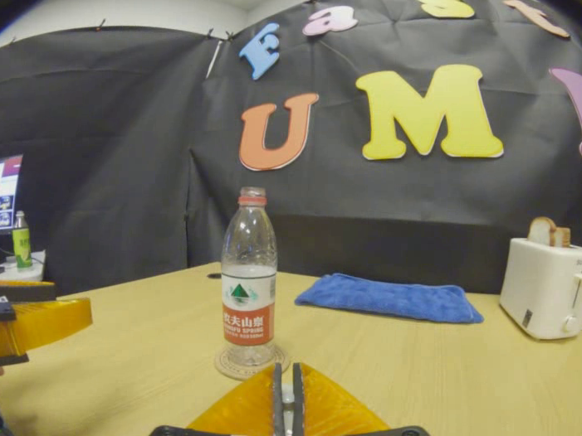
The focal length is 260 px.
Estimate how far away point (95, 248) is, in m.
0.839
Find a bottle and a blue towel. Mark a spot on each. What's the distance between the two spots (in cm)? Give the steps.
Bottle: at (249, 250), depth ≈ 26.6 cm
Blue towel: at (426, 302), depth ≈ 44.5 cm
Offset across the image ≈ 32.2 cm
Depth offset = 44.5 - 26.6 = 17.9 cm
Distance = sqrt(offset across the image^2 + depth offset^2) = sqrt(32.2^2 + 17.9^2) = 36.8 cm
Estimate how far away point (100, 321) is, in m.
0.371
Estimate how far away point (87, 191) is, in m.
0.807
